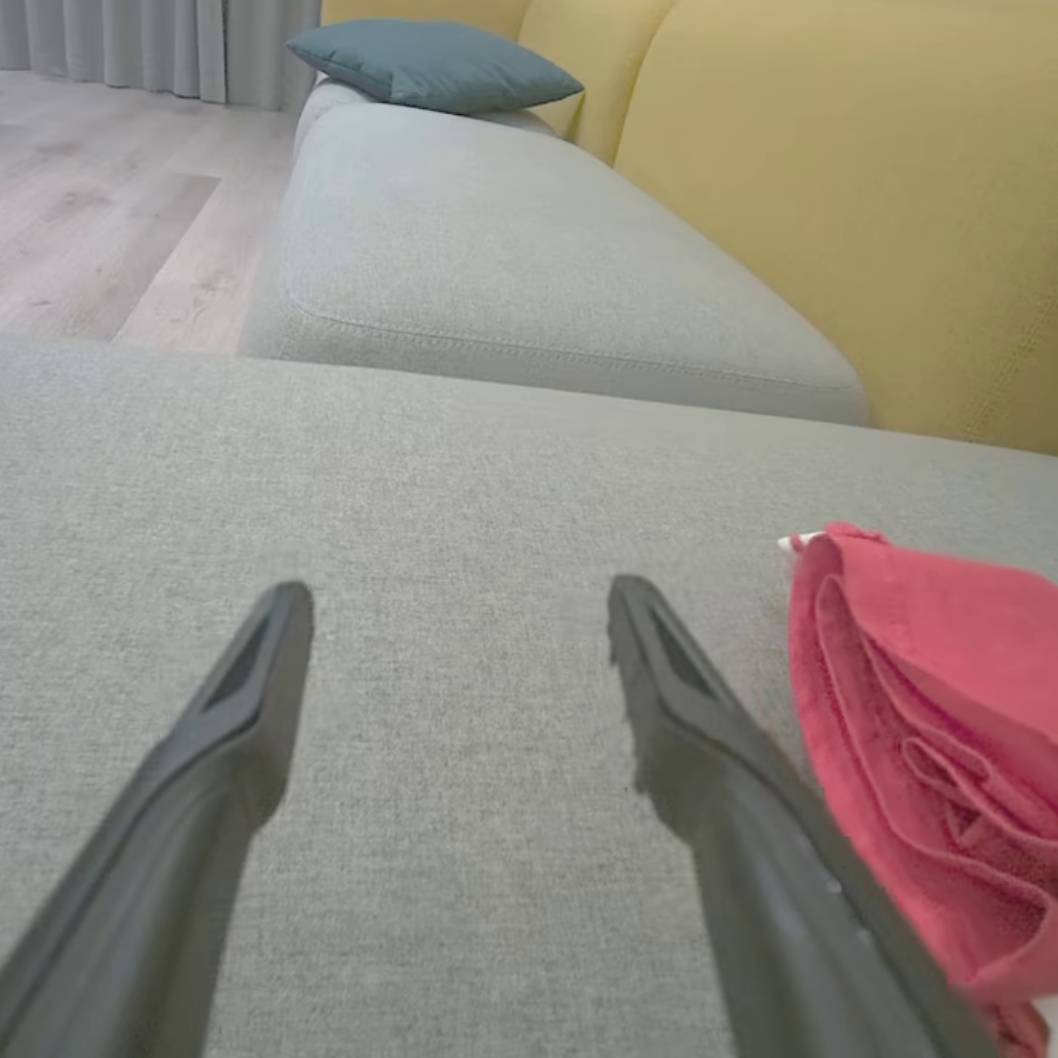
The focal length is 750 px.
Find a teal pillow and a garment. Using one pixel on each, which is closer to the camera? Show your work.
Teal pillow: at (425, 62), depth: about 147.9 cm
Garment: at (1008, 751), depth: about 17.6 cm
Comparison: 17.6 < 147.9
Closer to the camera: garment
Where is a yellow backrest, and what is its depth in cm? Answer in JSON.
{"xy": [1008, 182], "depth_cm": 60.4}
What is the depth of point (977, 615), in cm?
20.6
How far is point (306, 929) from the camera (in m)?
0.167
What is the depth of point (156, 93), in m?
3.173
